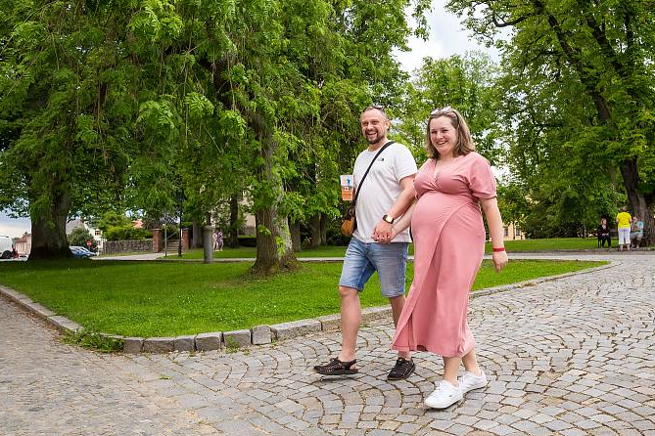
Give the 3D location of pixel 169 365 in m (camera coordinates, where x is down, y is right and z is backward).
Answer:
(1.47, -1.56, -5.64)

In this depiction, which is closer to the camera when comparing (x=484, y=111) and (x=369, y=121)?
(x=369, y=121)

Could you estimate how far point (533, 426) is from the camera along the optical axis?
11.0 feet

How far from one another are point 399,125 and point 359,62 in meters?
6.16

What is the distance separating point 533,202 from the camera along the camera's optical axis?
50.3 metres

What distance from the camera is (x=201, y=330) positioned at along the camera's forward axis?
6586mm

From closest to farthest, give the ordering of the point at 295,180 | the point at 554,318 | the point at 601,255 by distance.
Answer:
the point at 554,318
the point at 295,180
the point at 601,255

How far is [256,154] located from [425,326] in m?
6.38

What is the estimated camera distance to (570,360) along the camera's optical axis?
15.6 ft

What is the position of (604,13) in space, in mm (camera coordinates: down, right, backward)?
(-8043, 10867, -21496)

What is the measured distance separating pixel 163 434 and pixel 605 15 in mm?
23405

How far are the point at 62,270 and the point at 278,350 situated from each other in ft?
50.2

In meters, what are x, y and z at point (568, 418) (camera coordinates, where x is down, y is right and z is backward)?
(1.25, 1.50, -3.43)

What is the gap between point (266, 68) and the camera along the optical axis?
9221 millimetres

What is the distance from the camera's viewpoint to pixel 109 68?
8912mm

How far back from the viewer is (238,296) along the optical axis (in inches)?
376

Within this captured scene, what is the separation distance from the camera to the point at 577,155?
909 inches

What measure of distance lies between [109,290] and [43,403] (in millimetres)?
7494

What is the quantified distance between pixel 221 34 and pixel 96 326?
4.13 metres

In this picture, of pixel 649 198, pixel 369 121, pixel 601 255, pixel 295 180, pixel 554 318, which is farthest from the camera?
pixel 649 198

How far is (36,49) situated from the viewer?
8.88 m

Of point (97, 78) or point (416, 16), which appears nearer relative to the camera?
point (97, 78)

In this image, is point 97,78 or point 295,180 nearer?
point 97,78
